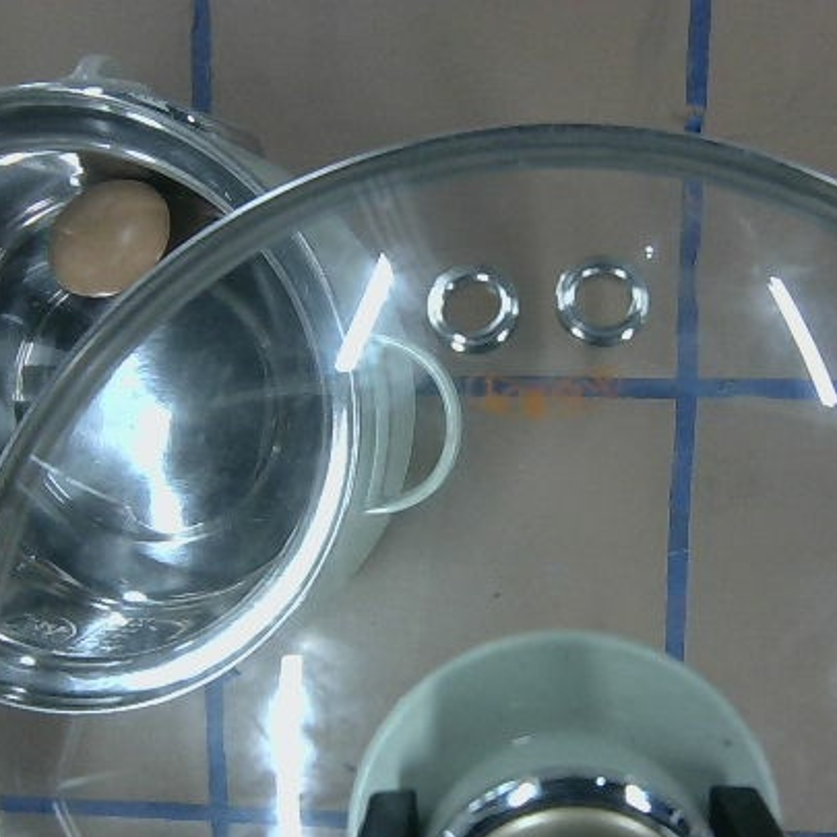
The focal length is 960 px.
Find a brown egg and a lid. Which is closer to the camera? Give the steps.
Brown egg: pixel (110, 236), depth ≈ 41.5 cm
Lid: pixel (771, 449), depth ≈ 47.6 cm
Compare the depths: 41.5 < 47.6
Closer to the camera: brown egg
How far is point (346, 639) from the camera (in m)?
0.503
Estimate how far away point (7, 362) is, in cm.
45.2
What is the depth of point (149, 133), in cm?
35.4
